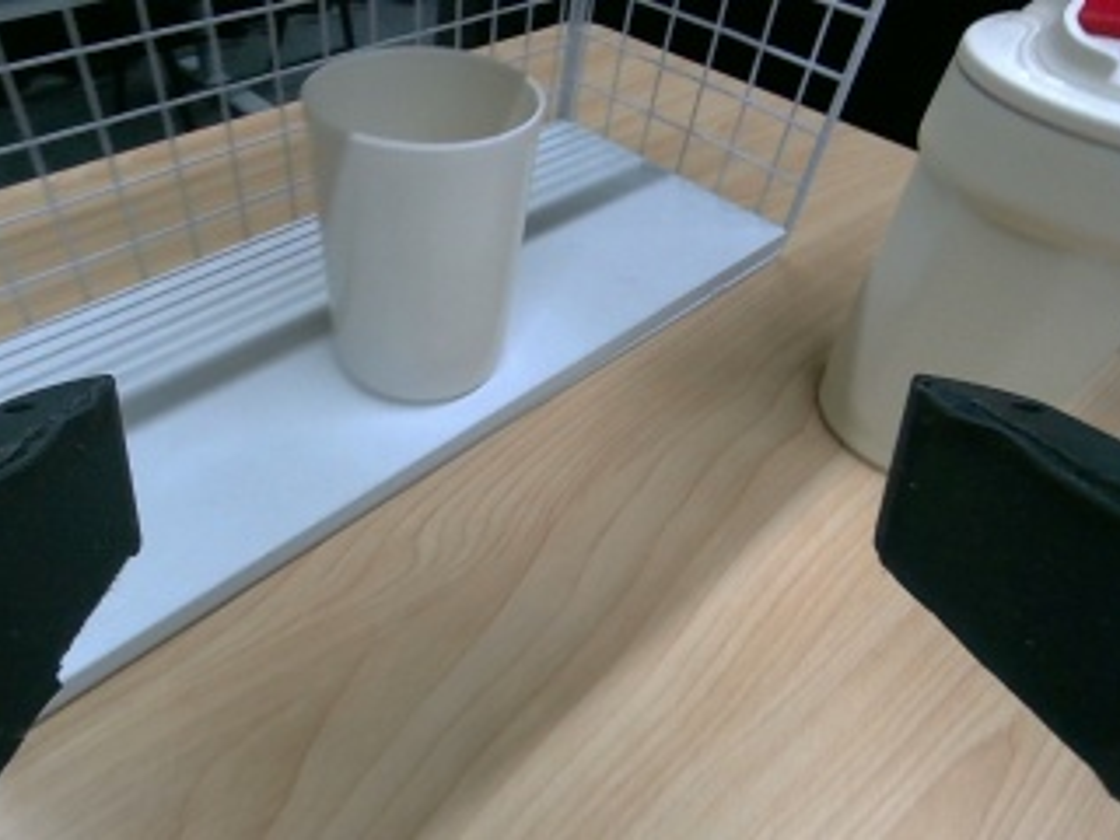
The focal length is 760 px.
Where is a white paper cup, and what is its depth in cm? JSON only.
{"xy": [421, 113], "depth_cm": 26.0}
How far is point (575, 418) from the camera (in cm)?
29.6
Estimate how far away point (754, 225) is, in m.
0.377
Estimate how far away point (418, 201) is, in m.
0.215
